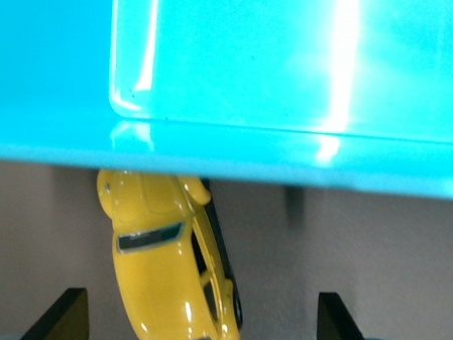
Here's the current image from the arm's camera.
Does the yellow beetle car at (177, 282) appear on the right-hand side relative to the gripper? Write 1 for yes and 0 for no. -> 0
